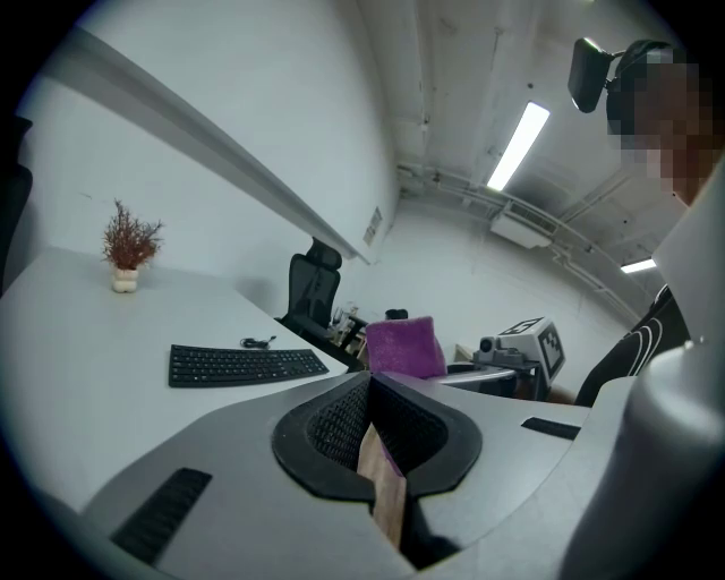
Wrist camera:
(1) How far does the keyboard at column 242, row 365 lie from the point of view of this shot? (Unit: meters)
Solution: 0.361 m
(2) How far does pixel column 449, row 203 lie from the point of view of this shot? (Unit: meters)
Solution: 3.010 m
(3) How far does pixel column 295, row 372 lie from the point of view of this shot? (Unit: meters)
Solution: 0.455 m
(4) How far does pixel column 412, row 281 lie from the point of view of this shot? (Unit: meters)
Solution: 2.962 m
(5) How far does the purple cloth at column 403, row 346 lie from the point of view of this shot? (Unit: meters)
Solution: 0.161 m
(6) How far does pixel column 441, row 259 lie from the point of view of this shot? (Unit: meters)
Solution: 2.912 m
